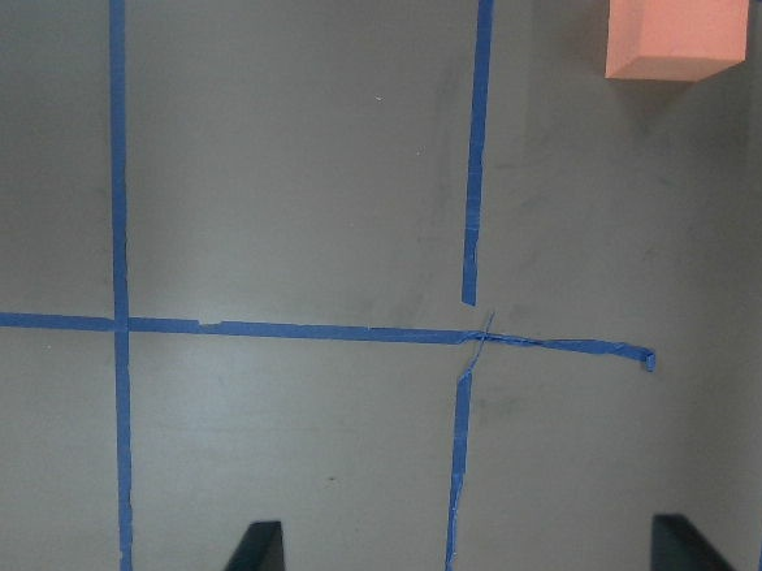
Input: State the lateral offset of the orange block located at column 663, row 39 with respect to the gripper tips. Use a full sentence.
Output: The horizontal offset in the image from the tool tip to the orange block located at column 663, row 39 is 0.128 m right.
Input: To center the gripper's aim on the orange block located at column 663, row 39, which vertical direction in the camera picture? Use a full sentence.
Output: As shown by the wrist cam, the gripper reaches the orange block located at column 663, row 39 in aim by moving up.
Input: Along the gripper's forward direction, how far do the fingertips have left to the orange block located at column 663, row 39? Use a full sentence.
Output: The axial distance from the jaws to the orange block located at column 663, row 39 is 0.202 m.
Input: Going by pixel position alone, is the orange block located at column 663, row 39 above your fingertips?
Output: Yes.
